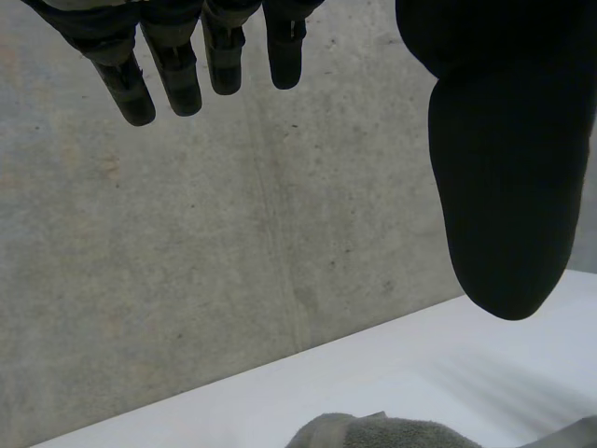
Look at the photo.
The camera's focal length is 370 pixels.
I'm trying to figure out if point (373, 211) or point (58, 188) is closer to the camera. Which?
Answer:
Point (58, 188).
What's the camera depth reading for point (105, 90)?
Answer:
58.3 cm.
How much greater is the camera distance to point (522, 329) than to point (10, 173)?
Answer:
8.7 cm.
